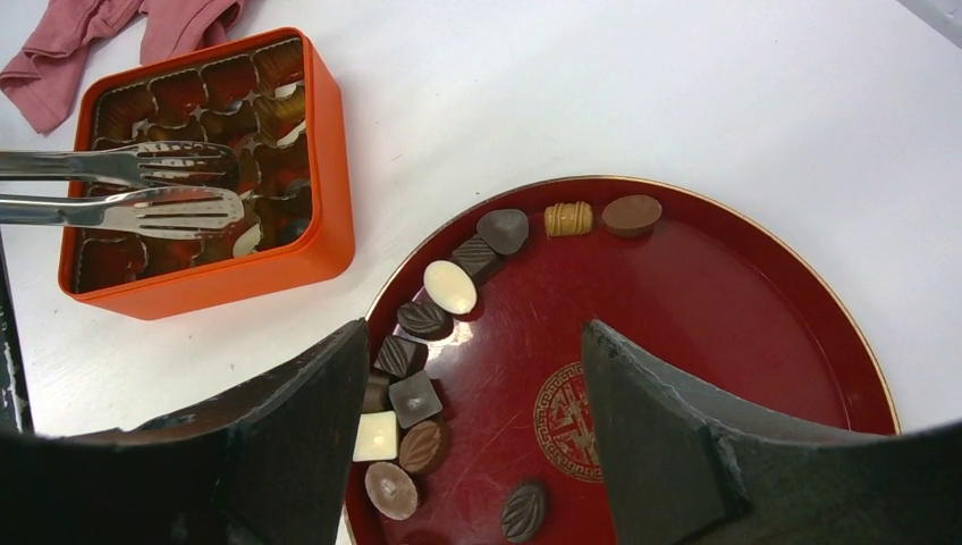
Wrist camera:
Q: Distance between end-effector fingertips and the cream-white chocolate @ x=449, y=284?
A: Approximately 6.5 inches
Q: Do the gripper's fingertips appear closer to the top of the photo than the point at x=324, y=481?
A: Yes
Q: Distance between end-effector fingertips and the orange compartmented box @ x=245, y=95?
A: Approximately 13.1 inches
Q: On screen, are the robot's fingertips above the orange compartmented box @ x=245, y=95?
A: No
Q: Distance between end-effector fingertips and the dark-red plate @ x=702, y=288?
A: Approximately 8.2 inches
